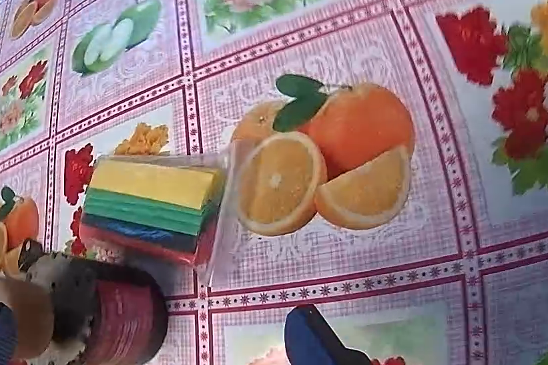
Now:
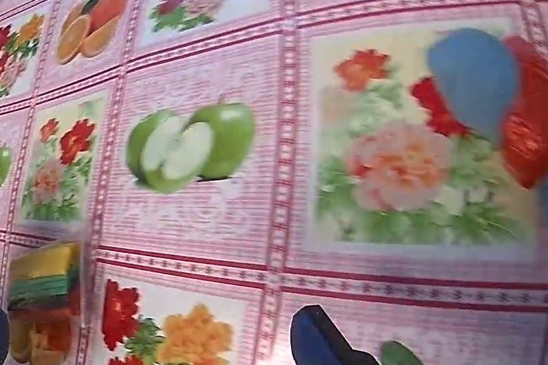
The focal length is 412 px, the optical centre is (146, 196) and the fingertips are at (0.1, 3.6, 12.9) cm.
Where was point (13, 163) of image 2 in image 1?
out of view
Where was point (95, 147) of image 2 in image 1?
[48, 73]
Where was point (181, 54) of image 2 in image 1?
out of view
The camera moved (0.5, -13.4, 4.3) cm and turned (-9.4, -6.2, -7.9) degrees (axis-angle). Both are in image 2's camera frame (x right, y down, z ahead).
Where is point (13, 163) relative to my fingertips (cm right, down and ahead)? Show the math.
Same point in image 1: out of view, so can't triangulate
Depth by eye ≈ 36.0 cm
Right of the camera ≈ -12.1 cm
Down from the camera ≈ -3.0 cm
Offset = (right, down, depth) − fingertips = (-12.1, -3.0, 36.0) − (0.1, 3.6, 12.9) = (-12.2, -6.6, 23.1) cm
Is that point where the fingertips would close? no
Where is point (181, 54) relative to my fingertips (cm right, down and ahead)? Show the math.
Same point in image 1: out of view, so can't triangulate
Depth by eye ≈ 23.8 cm
Right of the camera ≈ 2.1 cm
Down from the camera ≈ -8.6 cm
Offset = (right, down, depth) − fingertips = (2.1, -8.6, 23.8) − (0.1, 3.6, 12.9) = (2.0, -12.2, 10.9) cm
Is that point where the fingertips would close? no
